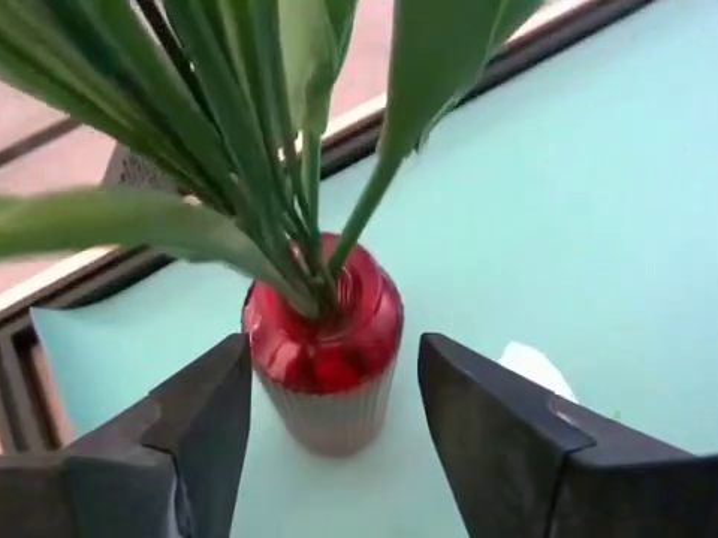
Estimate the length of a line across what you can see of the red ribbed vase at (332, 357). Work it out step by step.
Physical span ≈ 4.2 cm
Opposite edges: (263, 383), (401, 332)
Span in the image = √((401 - 263)² + (383 - 332)²) = 147 px
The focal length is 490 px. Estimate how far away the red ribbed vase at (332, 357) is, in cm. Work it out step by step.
Depth = focal length · physical span / span in the image = 490 · 4.2 / 147 = 14.0 cm
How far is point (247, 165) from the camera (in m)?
0.083
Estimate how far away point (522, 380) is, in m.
0.081
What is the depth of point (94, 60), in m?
0.064
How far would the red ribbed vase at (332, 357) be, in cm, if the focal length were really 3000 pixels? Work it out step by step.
Depth = focal length · physical span / span in the image = 3000 · 4.2 / 147 = 85.7 cm
